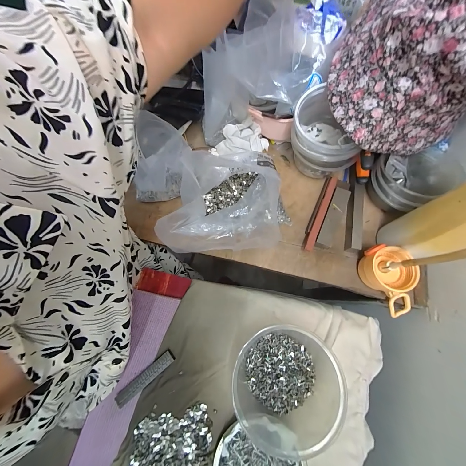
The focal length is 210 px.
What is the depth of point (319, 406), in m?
0.251
